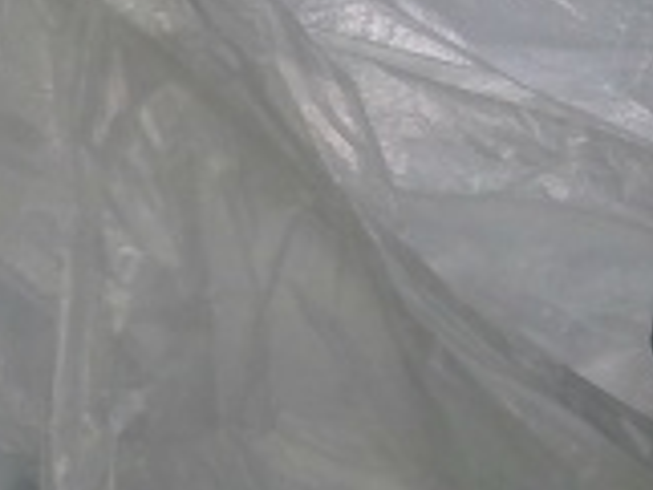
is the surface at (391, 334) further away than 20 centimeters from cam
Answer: no
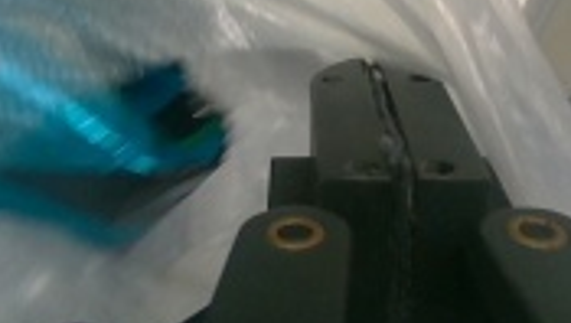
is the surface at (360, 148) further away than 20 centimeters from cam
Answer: no
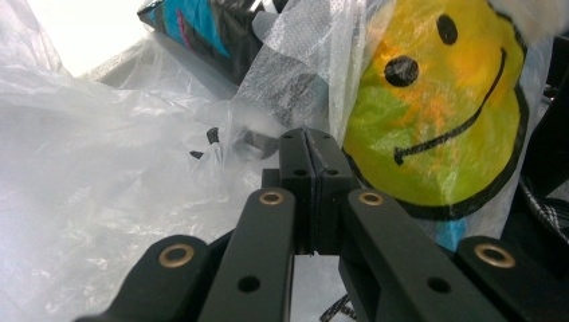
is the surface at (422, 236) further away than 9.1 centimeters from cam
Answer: no
